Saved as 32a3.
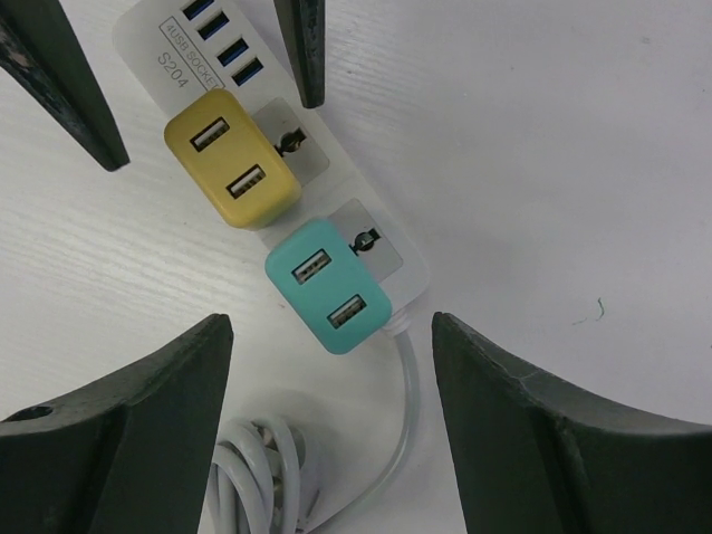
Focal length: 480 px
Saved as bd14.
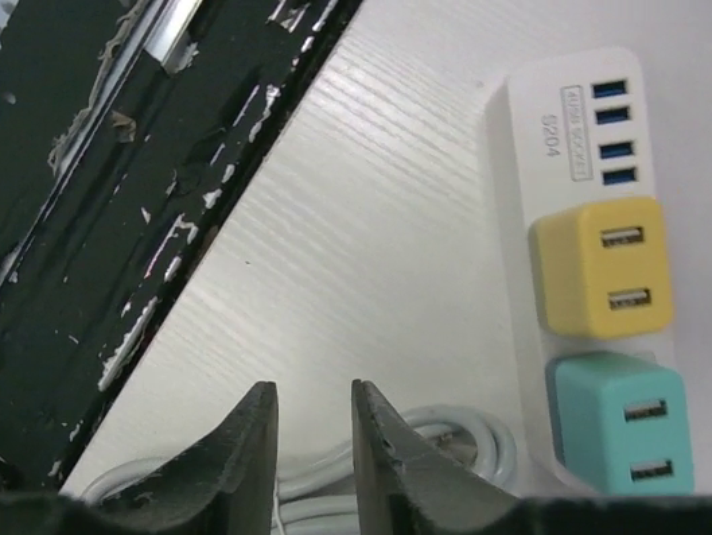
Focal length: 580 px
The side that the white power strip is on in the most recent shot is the right.
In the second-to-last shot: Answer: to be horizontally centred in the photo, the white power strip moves right.
